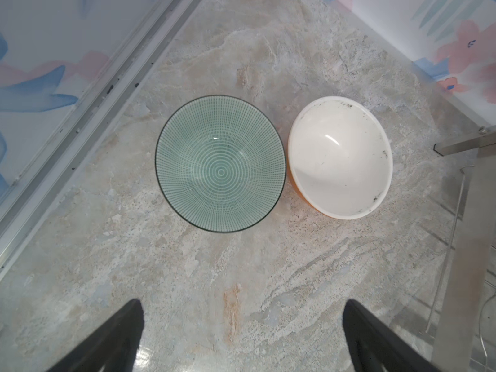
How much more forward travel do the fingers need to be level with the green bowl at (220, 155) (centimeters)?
15.7 centimeters more.
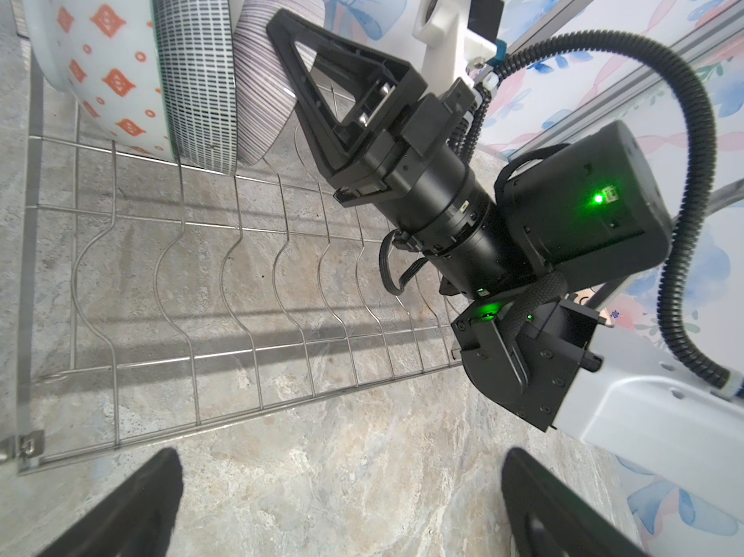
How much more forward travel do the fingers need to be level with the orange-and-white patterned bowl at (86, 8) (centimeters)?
11.7 centimeters more.
